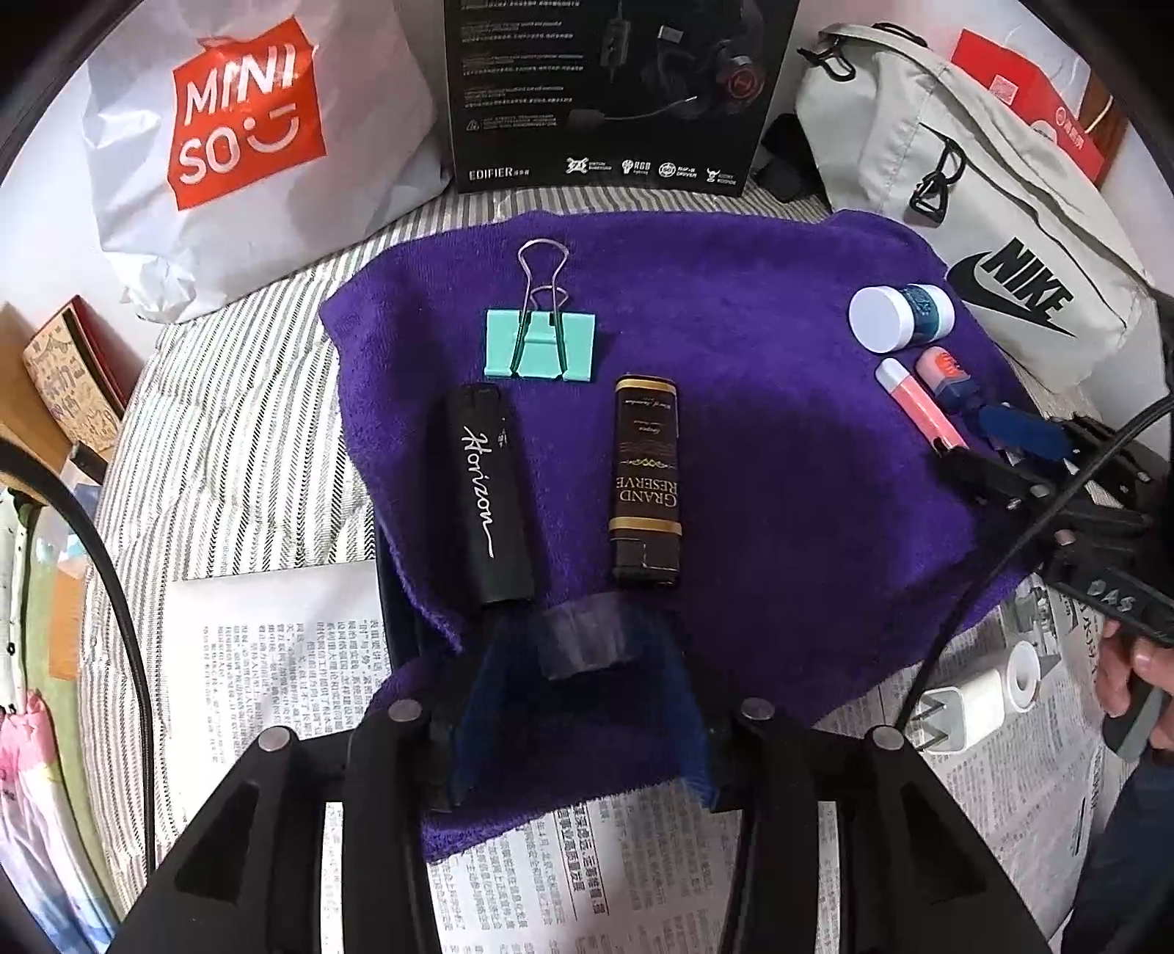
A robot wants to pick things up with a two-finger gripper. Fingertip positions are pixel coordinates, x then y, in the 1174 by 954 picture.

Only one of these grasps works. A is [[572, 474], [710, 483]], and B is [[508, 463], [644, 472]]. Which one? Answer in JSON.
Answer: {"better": "A", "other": "finger_hits_object"}

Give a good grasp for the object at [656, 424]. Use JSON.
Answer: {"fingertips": [[577, 474], [705, 484]]}

